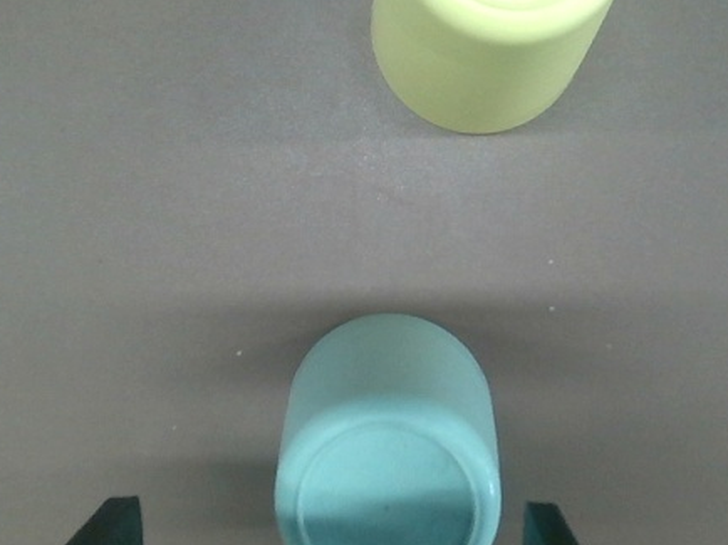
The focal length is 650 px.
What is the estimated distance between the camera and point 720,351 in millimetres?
228

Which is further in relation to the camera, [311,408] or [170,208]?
[170,208]

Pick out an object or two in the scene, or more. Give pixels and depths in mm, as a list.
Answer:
- upturned pale green cup [384, 456]: 155 mm

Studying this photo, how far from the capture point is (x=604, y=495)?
234mm

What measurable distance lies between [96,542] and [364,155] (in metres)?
0.150

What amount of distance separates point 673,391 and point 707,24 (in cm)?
13.0

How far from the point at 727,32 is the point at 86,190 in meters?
0.234

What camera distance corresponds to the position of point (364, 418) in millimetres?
155

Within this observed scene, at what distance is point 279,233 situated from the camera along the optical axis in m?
0.236

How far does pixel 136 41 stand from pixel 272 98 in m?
0.053

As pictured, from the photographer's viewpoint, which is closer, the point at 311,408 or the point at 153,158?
the point at 311,408

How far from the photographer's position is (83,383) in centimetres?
24.4

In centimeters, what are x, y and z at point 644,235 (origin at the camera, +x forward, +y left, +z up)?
(22.7, -10.0, 1.3)

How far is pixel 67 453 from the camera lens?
246mm

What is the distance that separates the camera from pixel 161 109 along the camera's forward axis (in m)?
0.235

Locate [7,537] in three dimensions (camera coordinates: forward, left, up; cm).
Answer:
(25.0, 13.7, -10.2)

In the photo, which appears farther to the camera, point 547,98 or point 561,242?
point 561,242

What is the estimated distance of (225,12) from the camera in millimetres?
232
